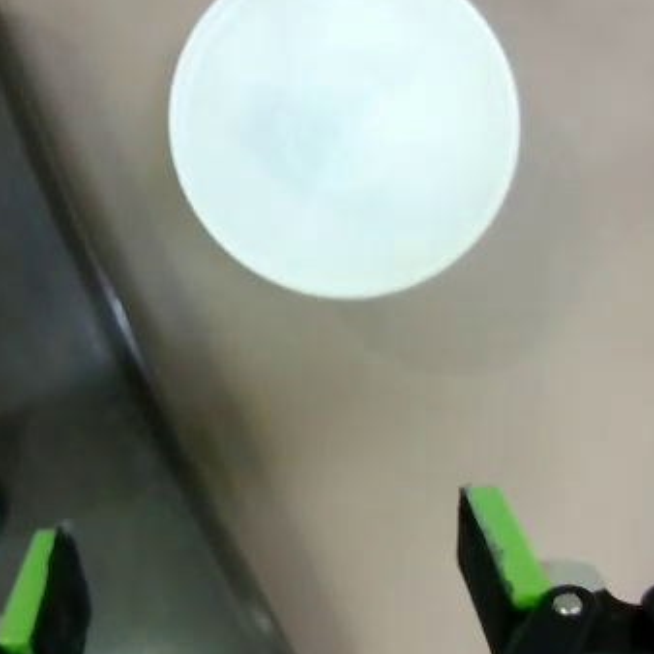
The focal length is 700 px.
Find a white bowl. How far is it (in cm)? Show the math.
Position in the image: (345, 105)
Edge pixels: (169, 122), (517, 122)
Size in the image = 517 - 169 = 348 px
Physical size ≈ 12.3 cm
Distance from the camera = focal length * physical size / size in the image = 700 * 12.3 / 348 = 24.7 cm
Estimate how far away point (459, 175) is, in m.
0.242
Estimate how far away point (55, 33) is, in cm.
26.4
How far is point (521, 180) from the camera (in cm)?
27.7
